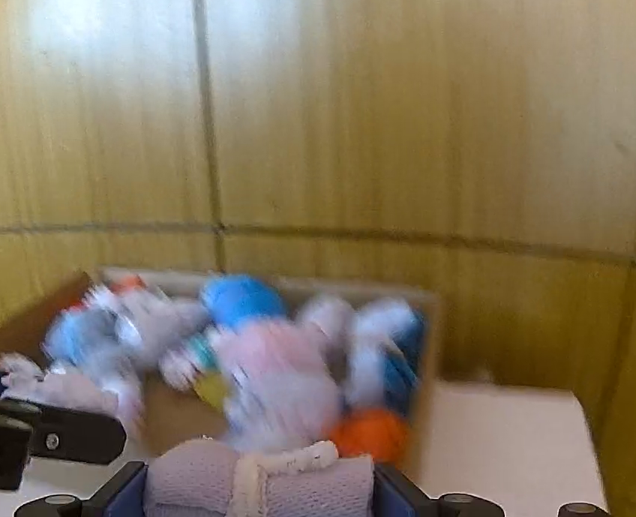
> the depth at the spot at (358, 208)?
Roughly 42.6 centimetres
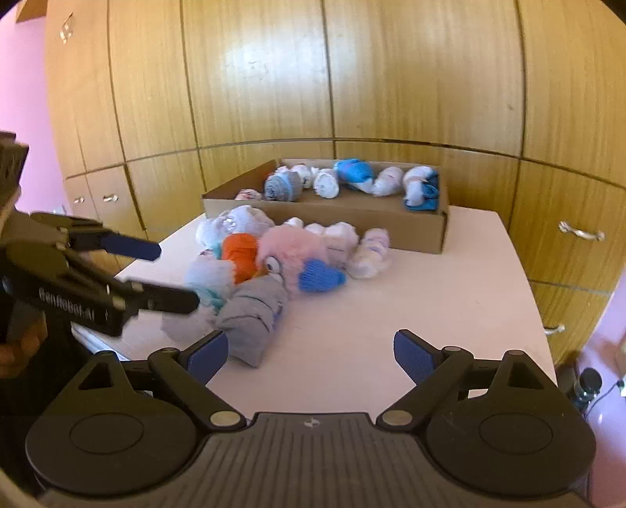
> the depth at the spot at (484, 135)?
Roughly 34.9 centimetres
